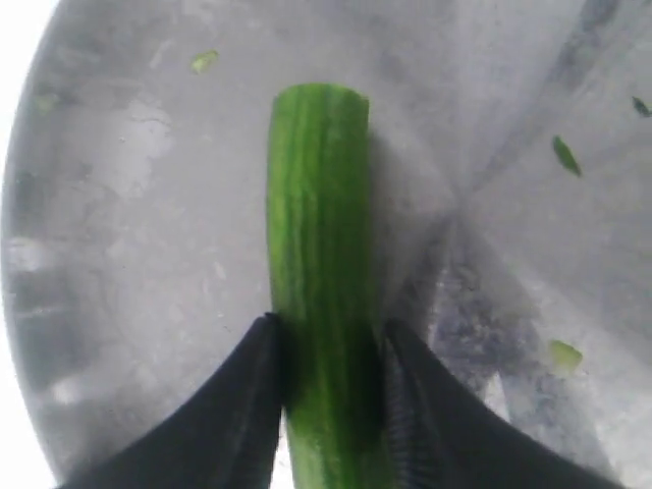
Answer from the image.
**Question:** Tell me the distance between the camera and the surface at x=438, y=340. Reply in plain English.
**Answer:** Close to 13.4 centimeters.

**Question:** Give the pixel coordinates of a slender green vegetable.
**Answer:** x=318, y=265

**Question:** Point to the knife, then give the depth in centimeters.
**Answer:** I'd need a view that shows the knife, and this one doesn't.

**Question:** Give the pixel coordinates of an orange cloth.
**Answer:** I don't see the orange cloth anywhere in the frame.

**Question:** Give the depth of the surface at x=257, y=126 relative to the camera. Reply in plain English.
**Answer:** It's 14.5 centimeters away.

